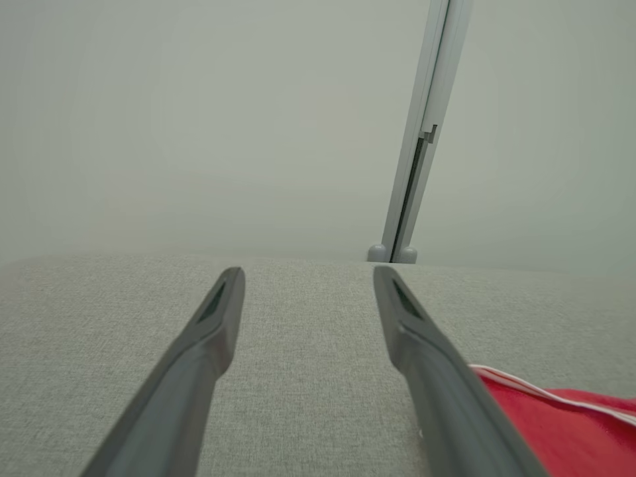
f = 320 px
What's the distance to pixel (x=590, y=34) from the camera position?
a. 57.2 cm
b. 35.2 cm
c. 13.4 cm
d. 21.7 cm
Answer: a. 57.2 cm
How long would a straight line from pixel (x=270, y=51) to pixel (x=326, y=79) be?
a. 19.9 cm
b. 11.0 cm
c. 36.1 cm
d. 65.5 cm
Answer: b. 11.0 cm
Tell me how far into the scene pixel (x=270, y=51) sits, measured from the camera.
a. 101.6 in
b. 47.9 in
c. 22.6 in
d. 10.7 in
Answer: c. 22.6 in
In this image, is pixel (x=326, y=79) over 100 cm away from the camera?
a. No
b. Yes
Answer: a. No
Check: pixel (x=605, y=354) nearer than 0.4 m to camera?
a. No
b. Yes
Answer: b. Yes
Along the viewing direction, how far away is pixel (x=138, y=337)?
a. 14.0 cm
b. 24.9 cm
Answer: b. 24.9 cm
